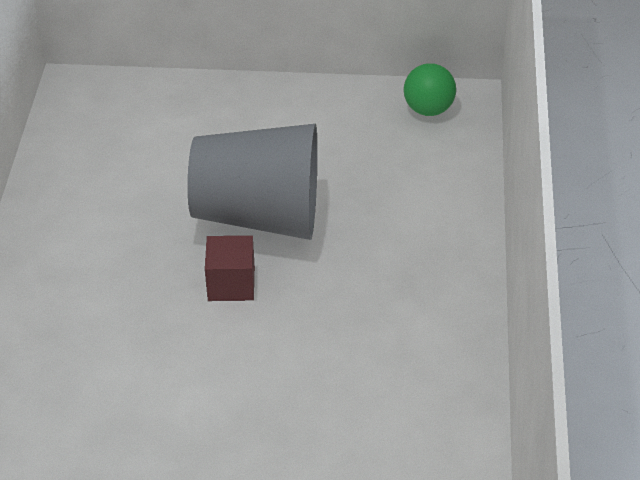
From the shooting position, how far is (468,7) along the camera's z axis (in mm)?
1168

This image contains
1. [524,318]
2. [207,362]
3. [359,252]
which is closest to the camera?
[524,318]

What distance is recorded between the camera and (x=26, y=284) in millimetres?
1057

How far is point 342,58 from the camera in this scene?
1.214 metres

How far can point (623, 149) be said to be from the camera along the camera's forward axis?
45.61 inches

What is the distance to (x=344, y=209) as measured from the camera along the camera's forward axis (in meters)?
1.109

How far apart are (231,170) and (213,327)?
0.113 m

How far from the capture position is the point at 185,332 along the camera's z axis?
3.354ft

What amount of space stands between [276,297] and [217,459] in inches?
5.81

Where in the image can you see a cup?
(256,179)

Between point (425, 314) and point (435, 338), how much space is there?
2.3cm

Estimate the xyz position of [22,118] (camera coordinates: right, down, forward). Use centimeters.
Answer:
(-24.1, -9.9, 117.3)

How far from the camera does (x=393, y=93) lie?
120.7cm

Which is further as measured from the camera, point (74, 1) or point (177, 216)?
point (74, 1)

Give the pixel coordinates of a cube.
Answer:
[230,268]

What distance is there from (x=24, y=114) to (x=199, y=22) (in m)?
0.162

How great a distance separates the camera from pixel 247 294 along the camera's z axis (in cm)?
103.8

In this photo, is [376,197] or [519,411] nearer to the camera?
[519,411]

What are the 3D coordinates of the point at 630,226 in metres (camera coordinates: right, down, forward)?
(0.235, -0.010, 1.096)
